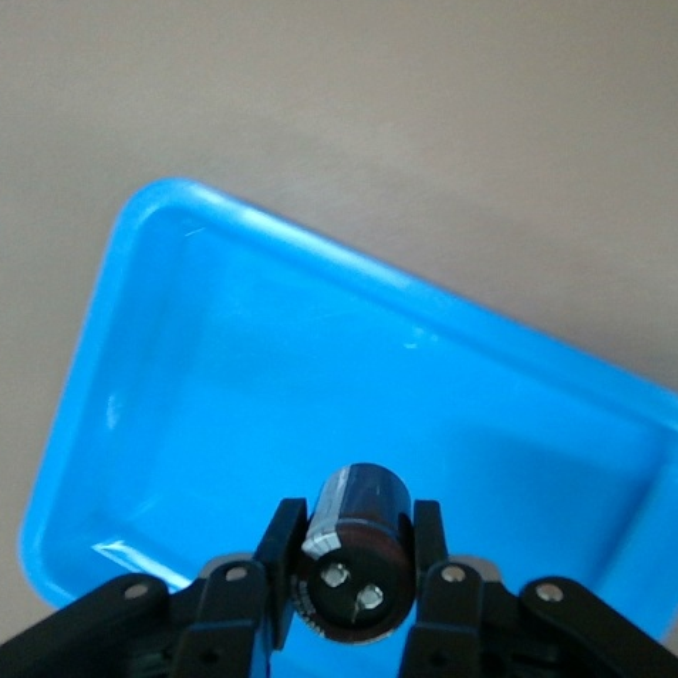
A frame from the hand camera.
The capacitor appears at a camera distance of 122 mm.
The width across the capacitor works out to 26 mm.
